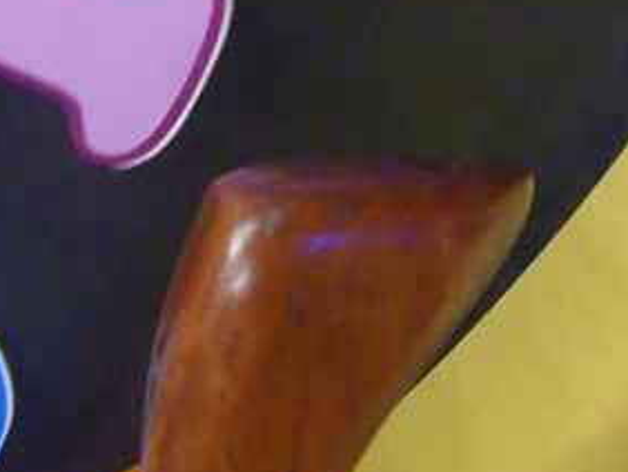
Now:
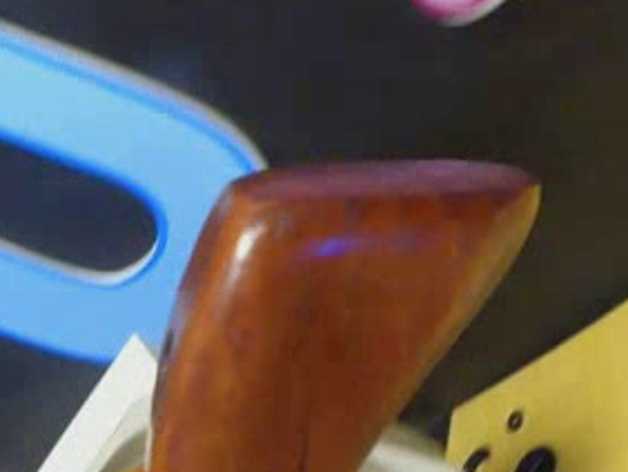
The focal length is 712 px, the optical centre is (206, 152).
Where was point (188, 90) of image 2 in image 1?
out of view
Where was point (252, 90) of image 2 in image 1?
out of view
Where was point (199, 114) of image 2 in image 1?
out of view
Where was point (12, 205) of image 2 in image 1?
out of view
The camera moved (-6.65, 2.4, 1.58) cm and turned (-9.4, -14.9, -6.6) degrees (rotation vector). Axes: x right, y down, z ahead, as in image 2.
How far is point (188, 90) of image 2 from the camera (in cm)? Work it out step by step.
In image 1: out of view, so can't triangulate
Estimated depth ≈ 36.7 cm
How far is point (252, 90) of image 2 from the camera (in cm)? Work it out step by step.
In image 1: out of view, so can't triangulate
Estimated depth ≈ 36.4 cm
